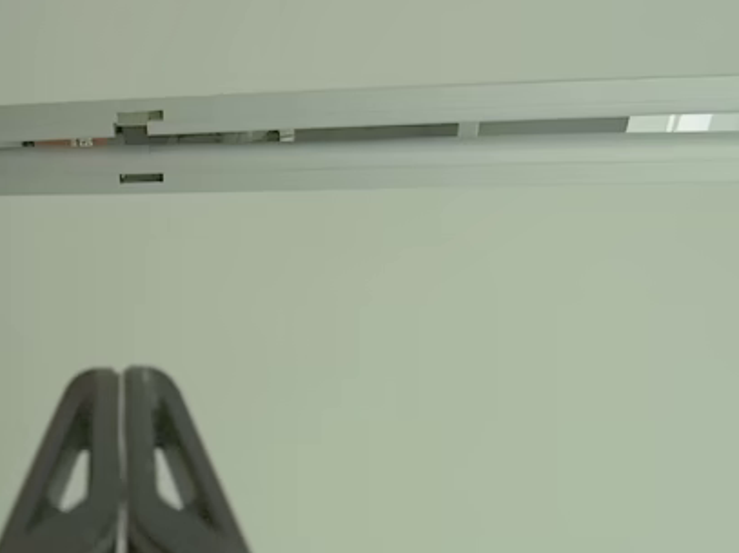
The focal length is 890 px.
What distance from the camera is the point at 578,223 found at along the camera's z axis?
2.524ft

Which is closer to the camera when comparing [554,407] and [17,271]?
[17,271]

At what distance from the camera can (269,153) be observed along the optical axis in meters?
0.696

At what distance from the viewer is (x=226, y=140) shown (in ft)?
2.277

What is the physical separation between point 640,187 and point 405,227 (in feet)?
0.565

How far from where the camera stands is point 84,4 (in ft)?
1.993

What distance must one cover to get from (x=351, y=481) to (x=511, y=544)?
0.564 feet

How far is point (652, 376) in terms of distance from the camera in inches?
33.11

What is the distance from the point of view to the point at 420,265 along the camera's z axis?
0.763 m

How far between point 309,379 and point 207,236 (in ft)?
0.539

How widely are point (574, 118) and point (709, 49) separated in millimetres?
94

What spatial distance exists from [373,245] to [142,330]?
0.200 metres

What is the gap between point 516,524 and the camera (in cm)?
89.6

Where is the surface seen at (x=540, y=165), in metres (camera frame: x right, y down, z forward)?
(0.122, -0.081, 0.742)

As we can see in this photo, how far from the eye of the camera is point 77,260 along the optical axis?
0.698m

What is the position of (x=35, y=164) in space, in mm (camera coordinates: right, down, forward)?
(-250, -90, 655)

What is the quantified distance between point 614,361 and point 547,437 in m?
0.088

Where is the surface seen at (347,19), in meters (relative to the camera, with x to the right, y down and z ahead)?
(-0.017, -0.179, 0.658)

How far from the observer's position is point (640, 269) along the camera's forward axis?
795mm
